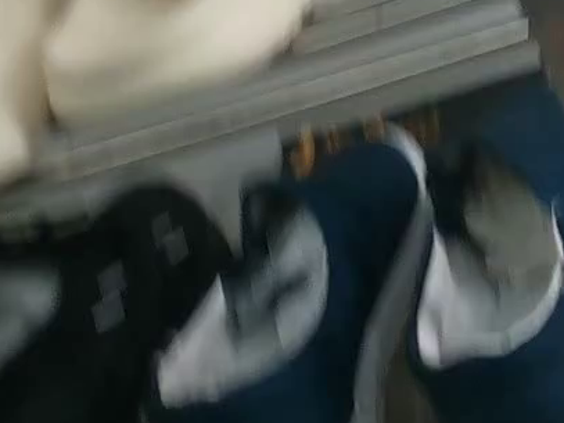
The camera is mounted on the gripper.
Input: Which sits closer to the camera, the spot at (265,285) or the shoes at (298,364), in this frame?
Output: shoes at (298,364)
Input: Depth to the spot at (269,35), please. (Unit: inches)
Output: 19.0
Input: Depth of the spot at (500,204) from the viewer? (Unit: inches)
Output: 19.6
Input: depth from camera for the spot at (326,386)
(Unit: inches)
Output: 18.3
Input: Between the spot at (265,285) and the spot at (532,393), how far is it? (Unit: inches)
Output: 7.4
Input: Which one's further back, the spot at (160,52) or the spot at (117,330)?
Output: spot at (117,330)
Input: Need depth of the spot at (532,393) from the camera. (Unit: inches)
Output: 16.0
